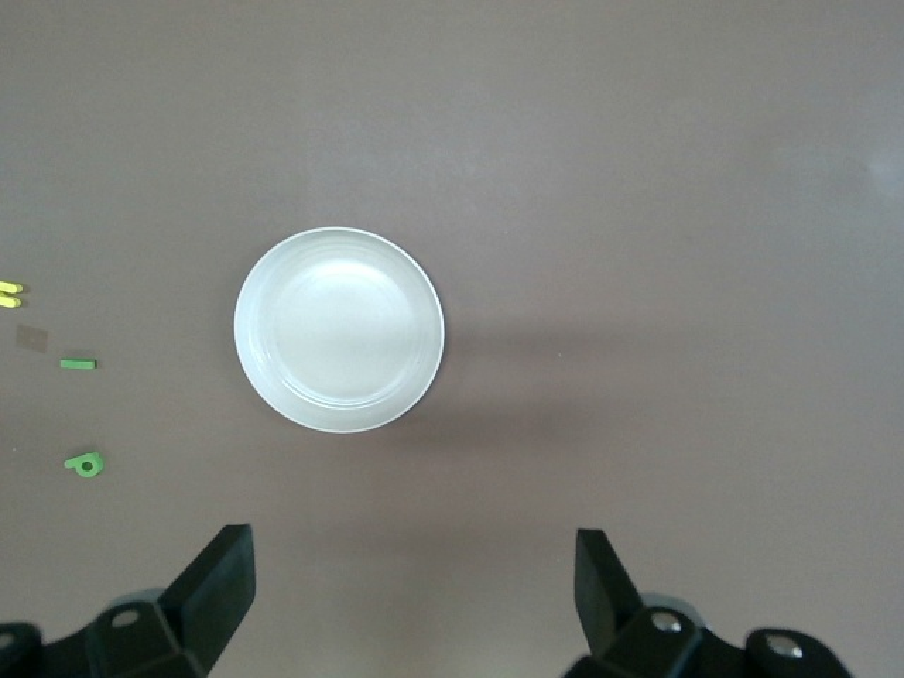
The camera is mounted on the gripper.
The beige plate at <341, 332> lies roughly 40cm from the fingertips.
